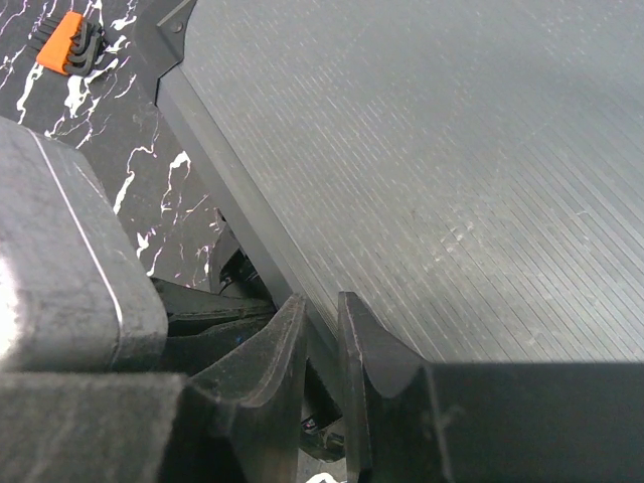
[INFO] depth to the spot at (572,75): 14 cm.
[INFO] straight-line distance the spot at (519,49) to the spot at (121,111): 29 cm.
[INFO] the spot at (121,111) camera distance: 34 cm.
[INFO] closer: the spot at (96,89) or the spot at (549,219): The spot at (549,219).
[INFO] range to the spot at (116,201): 32 cm.
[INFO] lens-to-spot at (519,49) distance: 15 cm.
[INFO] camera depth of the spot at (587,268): 13 cm.
